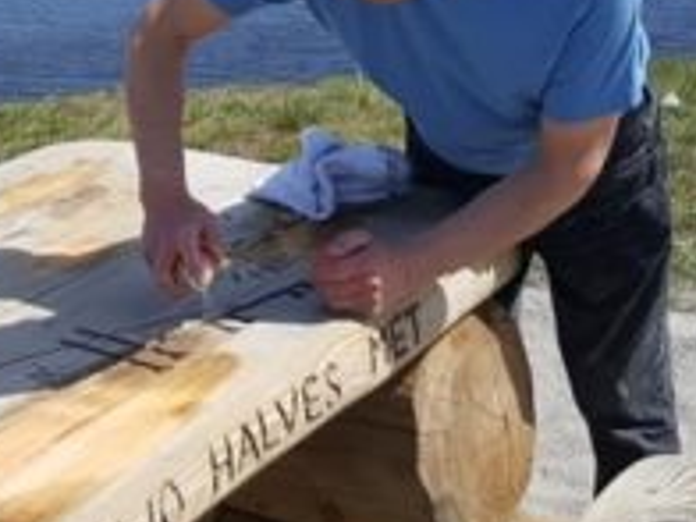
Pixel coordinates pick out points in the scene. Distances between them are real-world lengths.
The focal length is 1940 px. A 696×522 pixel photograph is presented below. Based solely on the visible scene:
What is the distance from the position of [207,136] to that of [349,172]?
12.8 feet

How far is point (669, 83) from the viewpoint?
24.5 feet

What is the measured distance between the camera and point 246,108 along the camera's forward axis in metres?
7.37

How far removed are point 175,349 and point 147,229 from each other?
344 mm

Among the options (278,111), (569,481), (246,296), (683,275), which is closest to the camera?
(246,296)

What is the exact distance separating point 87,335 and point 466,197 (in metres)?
0.75

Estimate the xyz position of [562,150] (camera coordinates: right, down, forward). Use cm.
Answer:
(28, -14, 252)

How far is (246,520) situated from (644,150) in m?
0.89

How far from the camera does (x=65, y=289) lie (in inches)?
106

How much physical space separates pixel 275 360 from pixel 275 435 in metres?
0.11

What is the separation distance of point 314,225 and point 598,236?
43 cm

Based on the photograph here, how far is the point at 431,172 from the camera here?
10.0 ft

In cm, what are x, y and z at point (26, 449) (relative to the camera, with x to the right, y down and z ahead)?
(-36, 21, 214)

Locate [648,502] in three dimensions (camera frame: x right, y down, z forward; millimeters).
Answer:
(346, 279, 2286)

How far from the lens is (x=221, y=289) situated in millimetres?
2673

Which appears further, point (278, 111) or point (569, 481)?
point (278, 111)

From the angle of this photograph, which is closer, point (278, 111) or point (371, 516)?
point (371, 516)

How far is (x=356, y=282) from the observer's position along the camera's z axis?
2.52 metres

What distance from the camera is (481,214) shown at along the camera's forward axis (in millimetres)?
2549

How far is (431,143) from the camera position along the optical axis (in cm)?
295

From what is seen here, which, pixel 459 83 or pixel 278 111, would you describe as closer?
pixel 459 83

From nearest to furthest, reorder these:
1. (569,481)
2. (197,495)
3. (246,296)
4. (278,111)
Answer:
(197,495) → (246,296) → (569,481) → (278,111)

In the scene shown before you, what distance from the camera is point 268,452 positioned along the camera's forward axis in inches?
91.1
